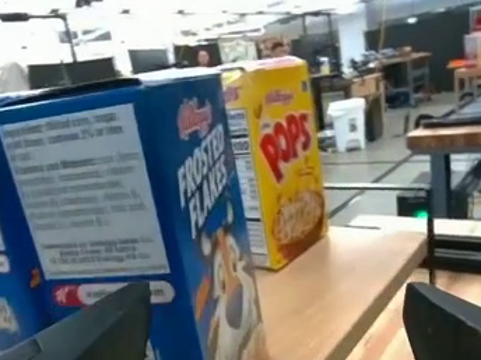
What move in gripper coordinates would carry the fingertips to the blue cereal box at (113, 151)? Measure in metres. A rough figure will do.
left: 0.04 metres / up: 0.03 metres / forward: 0.02 metres
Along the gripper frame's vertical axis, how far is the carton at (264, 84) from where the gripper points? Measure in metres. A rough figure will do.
up: 0.04 metres
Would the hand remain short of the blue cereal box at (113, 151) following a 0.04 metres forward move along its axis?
no
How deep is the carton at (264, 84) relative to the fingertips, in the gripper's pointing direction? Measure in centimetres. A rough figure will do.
18 centimetres
